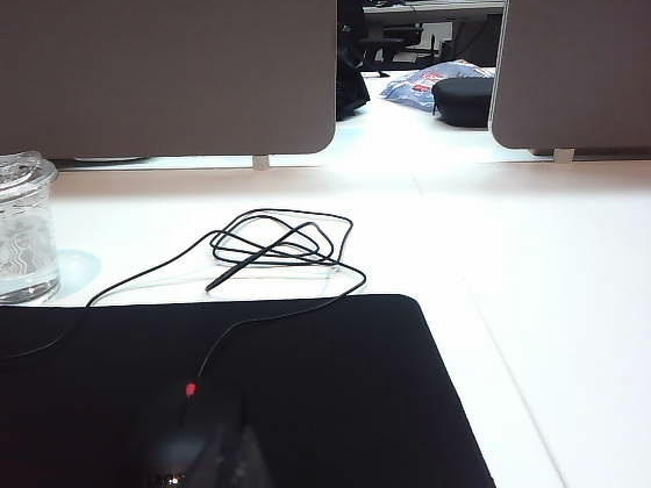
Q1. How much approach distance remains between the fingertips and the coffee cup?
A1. around 28.6cm

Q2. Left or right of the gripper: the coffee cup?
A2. left

